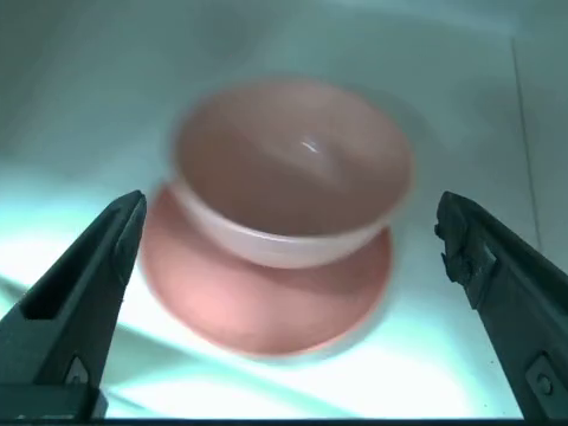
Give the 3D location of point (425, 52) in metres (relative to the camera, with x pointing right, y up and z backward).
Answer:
(0.140, 0.159, -0.387)

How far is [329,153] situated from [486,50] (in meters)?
0.249

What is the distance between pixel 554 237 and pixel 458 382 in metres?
0.130

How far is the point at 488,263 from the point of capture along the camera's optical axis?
0.323 feet

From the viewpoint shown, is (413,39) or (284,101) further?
(413,39)

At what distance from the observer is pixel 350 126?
252 millimetres

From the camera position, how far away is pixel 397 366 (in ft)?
0.696

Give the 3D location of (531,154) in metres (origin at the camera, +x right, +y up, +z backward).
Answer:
(0.198, 0.047, -0.313)

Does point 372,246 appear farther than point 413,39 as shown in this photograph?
No

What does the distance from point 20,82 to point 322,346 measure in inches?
13.53

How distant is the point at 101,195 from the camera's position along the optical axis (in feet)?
0.882

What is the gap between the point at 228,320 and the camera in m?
0.211

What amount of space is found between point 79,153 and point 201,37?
18.3 centimetres

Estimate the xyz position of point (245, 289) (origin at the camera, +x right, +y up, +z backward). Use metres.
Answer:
(-0.022, -0.044, -0.220)

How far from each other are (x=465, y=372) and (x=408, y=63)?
285mm

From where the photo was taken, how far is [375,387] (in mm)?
206

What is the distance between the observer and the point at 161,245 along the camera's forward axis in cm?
23.4

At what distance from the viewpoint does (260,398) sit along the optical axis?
20.4 centimetres

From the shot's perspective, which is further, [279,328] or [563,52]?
[563,52]

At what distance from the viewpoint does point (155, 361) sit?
212mm

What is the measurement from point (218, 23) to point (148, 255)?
0.290 m
